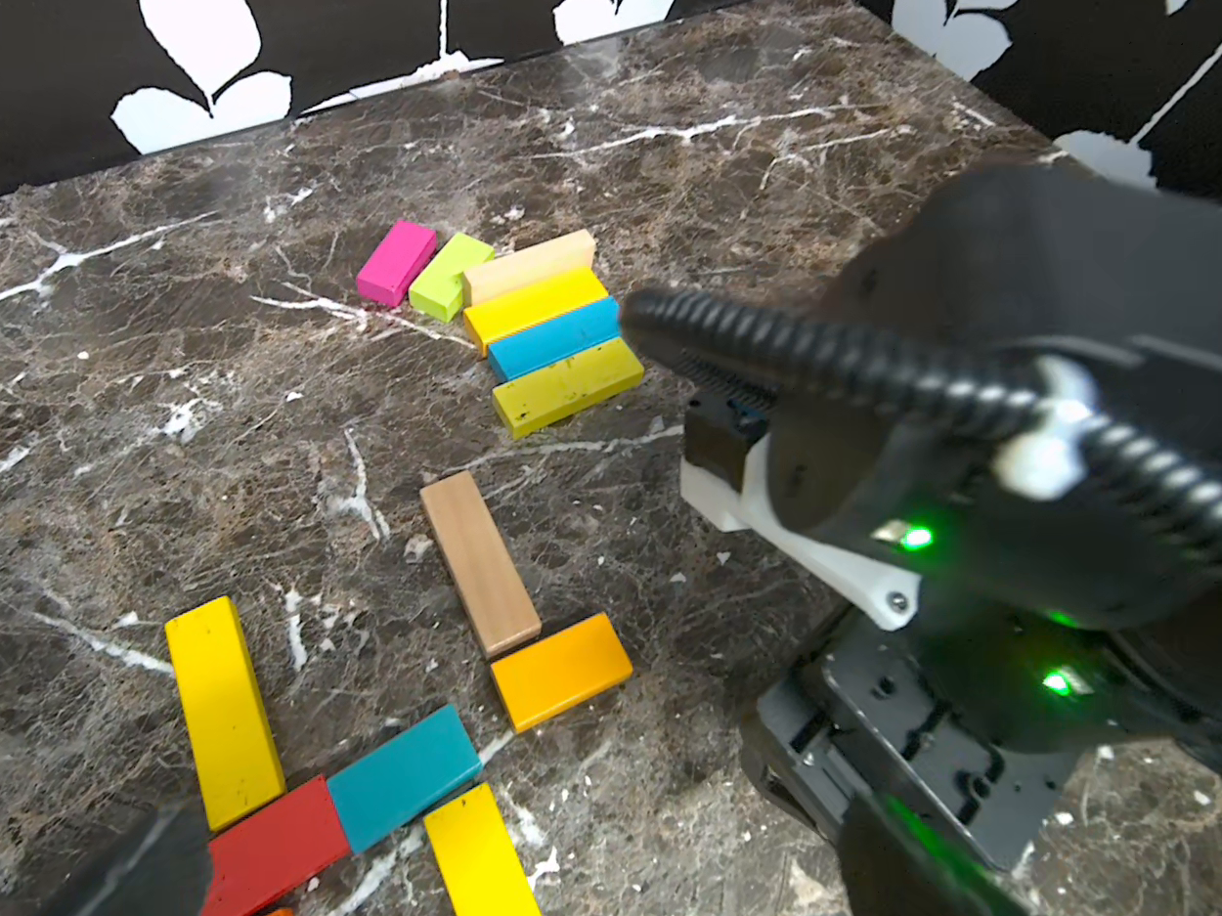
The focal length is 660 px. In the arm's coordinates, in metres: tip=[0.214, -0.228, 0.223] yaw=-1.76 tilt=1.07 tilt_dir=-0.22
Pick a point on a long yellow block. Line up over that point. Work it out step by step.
Long yellow block: at (494, 900)
Where the gripper would land: (491, 894)
Offset right in the picture ≈ 0.000 m
Offset up in the picture ≈ -0.002 m
Picture right, in the arm's axes = (cos(yaw), sin(yaw)) = (cos(-1.76), sin(-1.76)) = (-0.188, -0.982)
Picture up, in the arm's axes = (-sin(yaw), cos(yaw)) = (0.982, -0.188)
Move = offset right × picture right + offset up × picture up = 0.000 × (-0.188, -0.982) + (-0.002) × (0.982, -0.188) = (-0.002, 0.000) m
Target = tip + move = (0.214, -0.228) + (-0.002, 0.000) = (0.212, -0.228) m
Length of the move = √((-0.002)² + 0.000²) = 0.002 m
Lined up before the move (within 0.02 m)? 0.002 < 0.02, so yes
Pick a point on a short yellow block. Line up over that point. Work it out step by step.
Short yellow block: at (565, 669)
Where the gripper would land: (491, 894)
Offset right in the picture ≈ 0.032 m
Offset up in the picture ≈ 0.082 m
Picture right, in the arm's axes = (cos(yaw), sin(yaw)) = (cos(-1.76), sin(-1.76)) = (-0.188, -0.982)
Picture up, in the arm's axes = (-sin(yaw), cos(yaw)) = (0.982, -0.188)
Move = offset right × picture right + offset up × picture up = 0.032 × (-0.188, -0.982) + 0.082 × (0.982, -0.188) = (0.075, -0.047) m
Target = tip + move = (0.214, -0.228) + (0.075, -0.047) = (0.289, -0.275) m
Length of the move = √(0.075² + (-0.047)²) = 0.089 m
Lined up before the move (within 0.02 m)? 0.089 ≥ 0.02, so no
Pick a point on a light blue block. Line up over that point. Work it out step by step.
Light blue block: at (422, 766)
Where the gripper would land: (491, 894)
Offset right in the picture ≈ -0.031 m
Offset up in the picture ≈ 0.043 m
Picture right, in the arm's axes = (cos(yaw), sin(yaw)) = (cos(-1.76), sin(-1.76)) = (-0.188, -0.982)
Picture up, in the arm's axes = (-sin(yaw), cos(yaw)) = (0.982, -0.188)
Move = offset right × picture right + offset up × picture up = -0.031 × (-0.188, -0.982) + 0.043 × (0.982, -0.188) = (0.048, 0.022) m
Target = tip + move = (0.214, -0.228) + (0.048, 0.022) = (0.262, -0.206) m
Length of the move = √(0.048² + 0.022²) = 0.053 m
Lined up before the move (within 0.02 m)? 0.053 ≥ 0.02, so no
